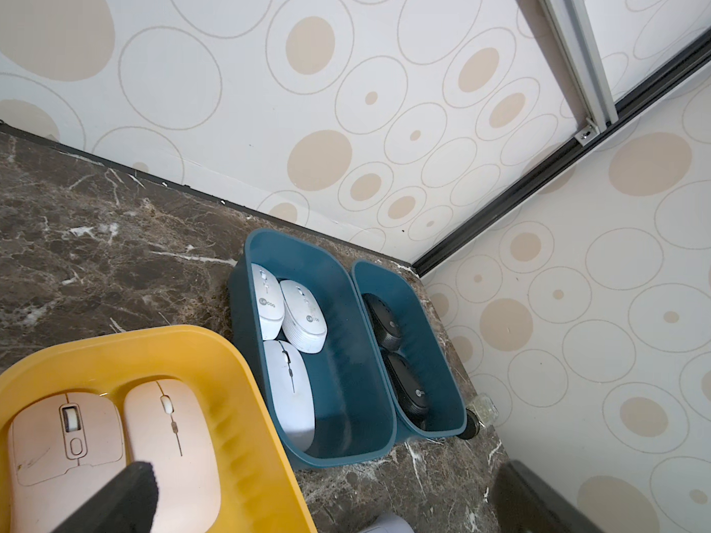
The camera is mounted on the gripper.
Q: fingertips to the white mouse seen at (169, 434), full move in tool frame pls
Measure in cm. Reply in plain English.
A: The fingertips will meet the white mouse seen at (169, 434) after a gripper-frame move of 11.2 cm left, 11.4 cm down and 11.5 cm forward.
